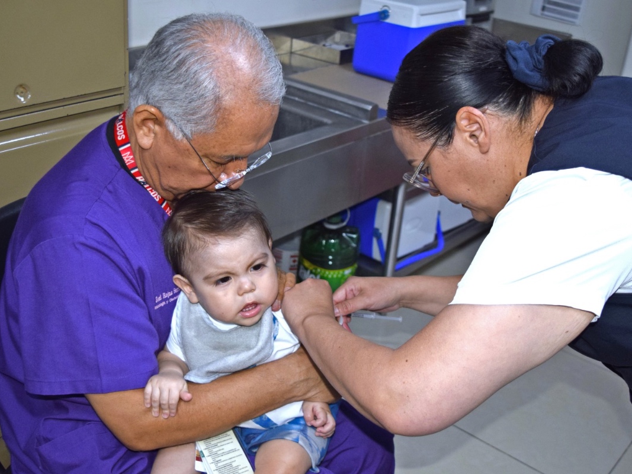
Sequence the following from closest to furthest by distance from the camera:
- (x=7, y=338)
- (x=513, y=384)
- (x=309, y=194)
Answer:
(x=7, y=338) < (x=309, y=194) < (x=513, y=384)

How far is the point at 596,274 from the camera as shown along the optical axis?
965 mm

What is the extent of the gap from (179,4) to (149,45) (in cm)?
146

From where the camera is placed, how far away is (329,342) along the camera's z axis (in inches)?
47.3

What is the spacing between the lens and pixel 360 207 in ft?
9.88

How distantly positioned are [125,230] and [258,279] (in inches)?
11.3

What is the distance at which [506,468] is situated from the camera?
7.70 feet

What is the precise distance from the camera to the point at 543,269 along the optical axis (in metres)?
0.96

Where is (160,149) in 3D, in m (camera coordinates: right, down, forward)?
(-0.27, -0.15, 1.22)

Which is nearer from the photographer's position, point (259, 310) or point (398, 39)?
point (259, 310)

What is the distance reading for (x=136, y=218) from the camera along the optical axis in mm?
1248

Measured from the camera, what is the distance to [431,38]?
124 centimetres

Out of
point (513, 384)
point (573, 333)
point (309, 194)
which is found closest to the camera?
point (573, 333)

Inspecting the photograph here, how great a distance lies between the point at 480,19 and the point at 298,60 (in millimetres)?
1253

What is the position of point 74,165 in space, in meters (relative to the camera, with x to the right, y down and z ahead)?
(-0.44, -0.13, 1.25)

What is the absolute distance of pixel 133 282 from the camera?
3.96 feet

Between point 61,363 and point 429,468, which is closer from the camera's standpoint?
point 61,363

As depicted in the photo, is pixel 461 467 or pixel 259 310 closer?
pixel 259 310

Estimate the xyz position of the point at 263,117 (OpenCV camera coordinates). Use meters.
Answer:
(-0.09, -0.21, 1.21)

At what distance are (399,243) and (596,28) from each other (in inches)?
61.3

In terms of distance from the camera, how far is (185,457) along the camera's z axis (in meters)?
1.31

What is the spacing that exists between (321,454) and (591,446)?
4.88 feet

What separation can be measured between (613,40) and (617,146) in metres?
2.75
